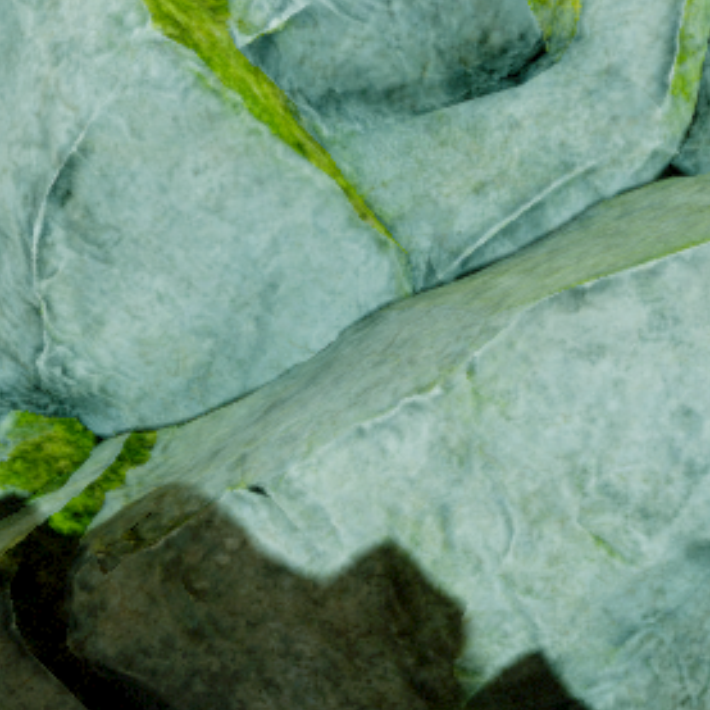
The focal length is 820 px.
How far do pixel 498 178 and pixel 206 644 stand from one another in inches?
89.2

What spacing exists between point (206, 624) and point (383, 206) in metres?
2.00

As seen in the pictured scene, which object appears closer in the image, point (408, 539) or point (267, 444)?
point (408, 539)

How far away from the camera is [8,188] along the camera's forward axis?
11.3 feet

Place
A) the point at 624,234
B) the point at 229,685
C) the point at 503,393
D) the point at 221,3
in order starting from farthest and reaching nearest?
1. the point at 221,3
2. the point at 624,234
3. the point at 229,685
4. the point at 503,393

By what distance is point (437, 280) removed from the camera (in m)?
3.65

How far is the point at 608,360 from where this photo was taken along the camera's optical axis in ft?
7.88

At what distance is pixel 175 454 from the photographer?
3.54 meters

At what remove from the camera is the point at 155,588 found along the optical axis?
106 inches

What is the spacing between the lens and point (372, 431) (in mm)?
2544

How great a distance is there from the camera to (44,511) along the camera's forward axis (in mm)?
3134

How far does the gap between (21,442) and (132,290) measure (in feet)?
2.62

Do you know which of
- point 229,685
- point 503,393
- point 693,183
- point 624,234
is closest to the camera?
point 503,393

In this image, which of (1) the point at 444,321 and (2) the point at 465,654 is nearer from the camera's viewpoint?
(2) the point at 465,654

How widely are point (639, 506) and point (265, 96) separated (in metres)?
2.24

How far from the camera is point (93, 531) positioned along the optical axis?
3.01m

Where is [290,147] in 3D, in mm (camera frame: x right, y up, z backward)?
(-231, 821, -3339)

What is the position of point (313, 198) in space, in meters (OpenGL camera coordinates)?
(-0.15, 0.64, -3.45)

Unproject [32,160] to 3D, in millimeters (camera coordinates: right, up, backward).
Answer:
(-1197, 737, -3341)

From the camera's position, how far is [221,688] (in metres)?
2.66

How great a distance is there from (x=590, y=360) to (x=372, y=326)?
122 cm

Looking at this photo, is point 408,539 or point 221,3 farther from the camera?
point 221,3

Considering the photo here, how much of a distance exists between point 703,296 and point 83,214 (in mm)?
2324
